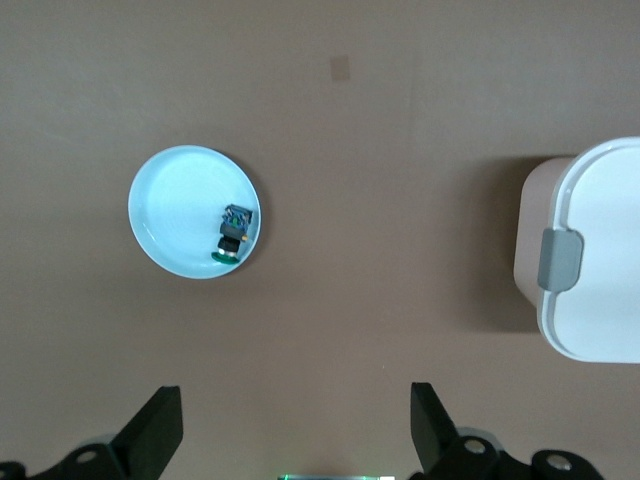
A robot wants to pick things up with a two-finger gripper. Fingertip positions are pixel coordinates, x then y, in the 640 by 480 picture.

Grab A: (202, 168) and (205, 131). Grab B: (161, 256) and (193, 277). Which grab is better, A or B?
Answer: A

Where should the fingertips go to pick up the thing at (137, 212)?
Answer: [[217, 218], [264, 245]]

